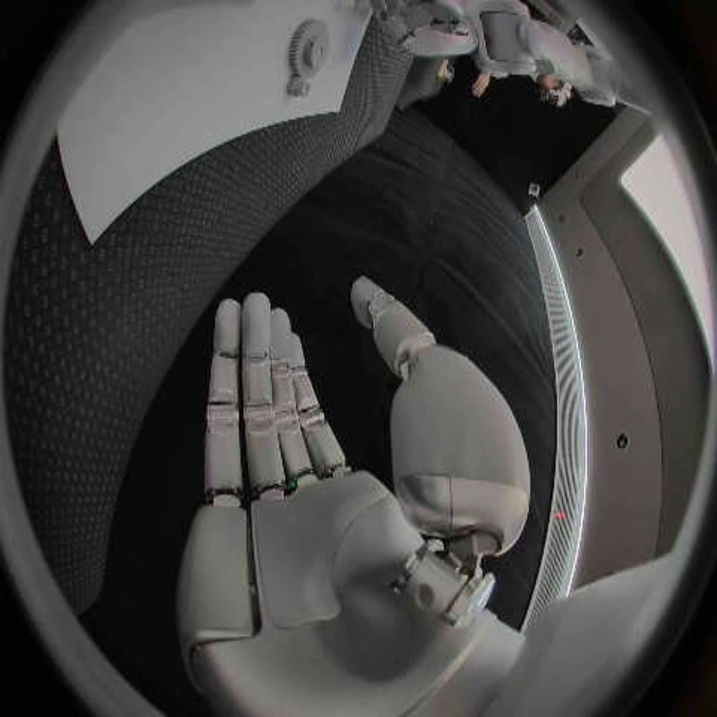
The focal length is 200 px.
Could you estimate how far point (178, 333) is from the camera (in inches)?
7.83

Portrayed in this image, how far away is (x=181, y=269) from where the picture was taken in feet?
0.530

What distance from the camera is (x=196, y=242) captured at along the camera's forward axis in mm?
166

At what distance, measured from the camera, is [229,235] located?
0.218 meters

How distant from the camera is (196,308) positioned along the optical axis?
0.716 feet

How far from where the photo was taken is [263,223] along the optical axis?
0.284 m

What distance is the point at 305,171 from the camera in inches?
12.14

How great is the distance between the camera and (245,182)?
192 mm

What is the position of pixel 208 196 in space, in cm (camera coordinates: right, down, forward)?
(-14.8, -13.4, 14.9)

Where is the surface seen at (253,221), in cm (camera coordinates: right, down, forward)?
(-14.9, -16.5, 25.5)

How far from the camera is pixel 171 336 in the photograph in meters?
0.185

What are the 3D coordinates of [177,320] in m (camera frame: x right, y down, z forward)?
(-0.212, -0.038, 0.186)
